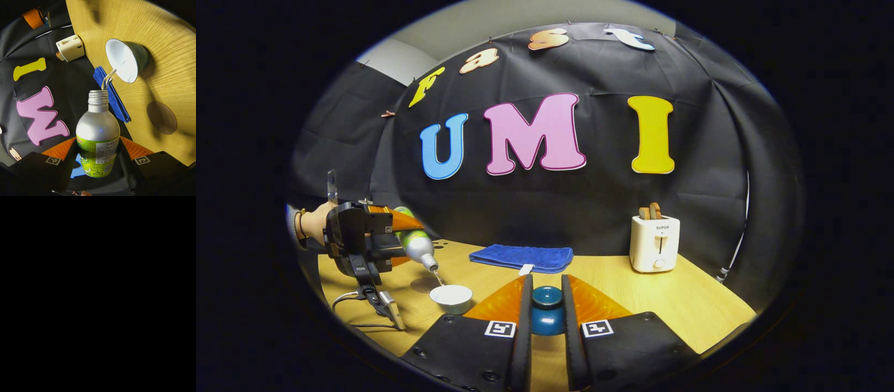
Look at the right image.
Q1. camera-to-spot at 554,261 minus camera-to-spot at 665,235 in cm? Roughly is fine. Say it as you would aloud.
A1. Nineteen centimetres

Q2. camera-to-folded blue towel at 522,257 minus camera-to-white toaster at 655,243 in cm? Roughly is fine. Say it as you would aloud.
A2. Twenty-two centimetres

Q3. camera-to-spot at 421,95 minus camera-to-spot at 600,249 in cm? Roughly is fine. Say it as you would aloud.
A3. Twelve centimetres

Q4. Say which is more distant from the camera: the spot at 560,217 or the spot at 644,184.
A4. The spot at 560,217

